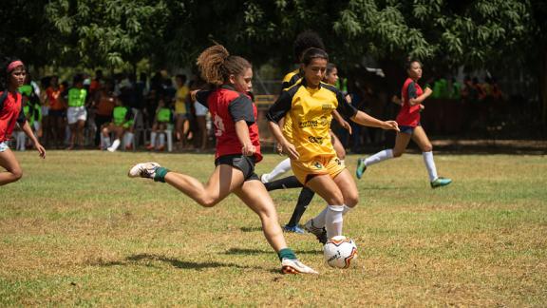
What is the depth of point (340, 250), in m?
8.625
